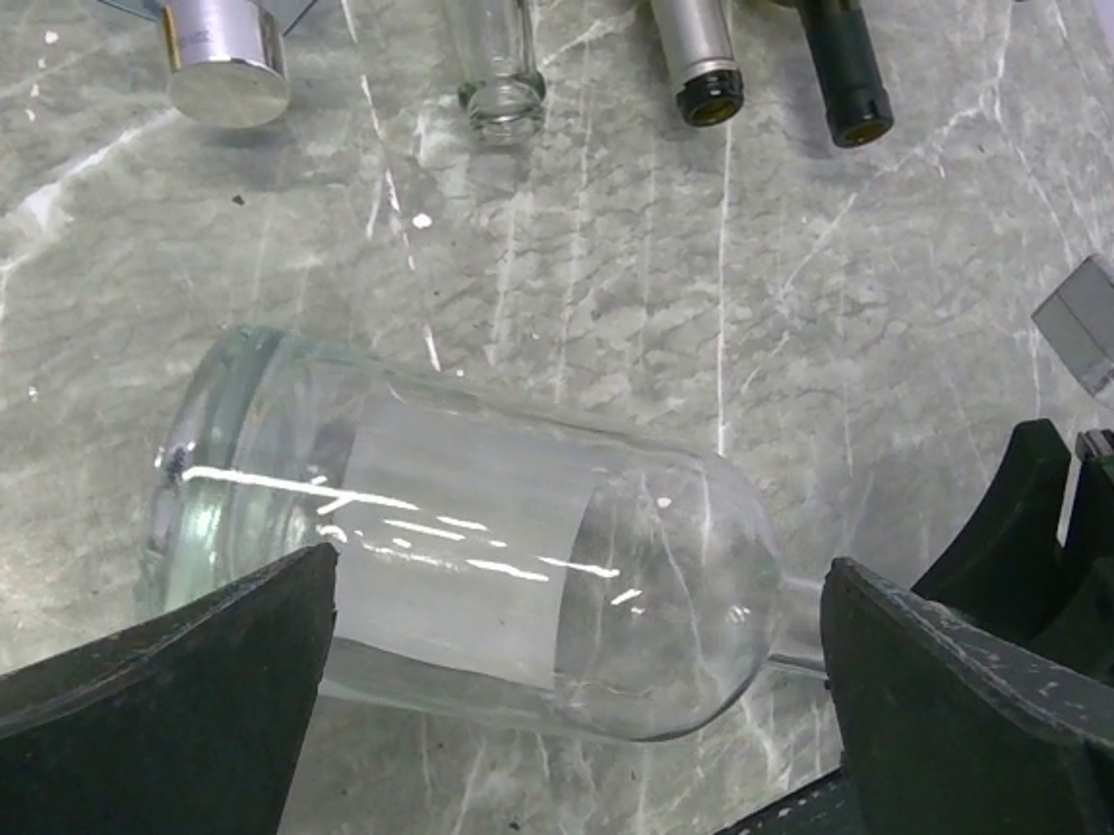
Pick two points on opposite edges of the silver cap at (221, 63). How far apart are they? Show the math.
True size ~ 3.1 cm
Opposite edges: (169, 63), (283, 63)
Size in pixels = 283 - 169 = 114 px
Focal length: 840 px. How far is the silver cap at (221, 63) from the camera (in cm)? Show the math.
Depth = focal length * true size / size in pixels = 840 * 3.1 / 114 = 22.8 cm
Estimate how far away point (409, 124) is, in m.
0.325
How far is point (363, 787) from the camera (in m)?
0.264
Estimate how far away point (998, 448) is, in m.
0.461
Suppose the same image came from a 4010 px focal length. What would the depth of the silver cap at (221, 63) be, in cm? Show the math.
Depth = focal length * true size / size in pixels = 4010 * 3.1 / 114 = 109.0 cm
